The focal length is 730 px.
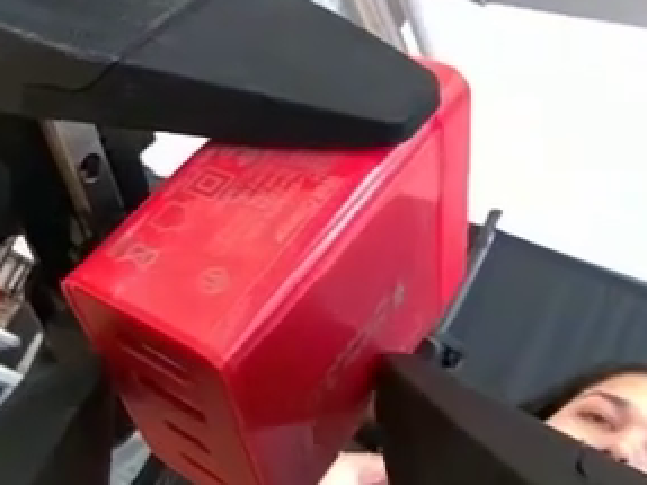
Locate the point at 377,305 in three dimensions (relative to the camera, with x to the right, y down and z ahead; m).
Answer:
(0.007, 0.008, 0.100)

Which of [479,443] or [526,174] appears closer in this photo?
[479,443]

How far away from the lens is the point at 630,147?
8.810 ft

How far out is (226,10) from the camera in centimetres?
9.9

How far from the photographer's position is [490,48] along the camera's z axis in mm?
3053

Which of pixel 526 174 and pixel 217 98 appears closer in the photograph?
pixel 217 98

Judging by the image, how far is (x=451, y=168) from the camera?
0.349ft

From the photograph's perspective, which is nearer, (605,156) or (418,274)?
(418,274)

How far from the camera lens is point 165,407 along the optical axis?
0.09 meters

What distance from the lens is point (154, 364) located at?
0.09 meters

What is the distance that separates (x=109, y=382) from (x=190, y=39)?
0.05m

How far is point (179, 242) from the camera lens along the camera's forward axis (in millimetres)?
89

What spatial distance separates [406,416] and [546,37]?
3122 millimetres

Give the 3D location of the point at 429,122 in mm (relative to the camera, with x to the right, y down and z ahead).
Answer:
(13, -15, 99)

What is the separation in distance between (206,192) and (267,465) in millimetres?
36

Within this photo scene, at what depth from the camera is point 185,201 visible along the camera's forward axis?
3.68 inches
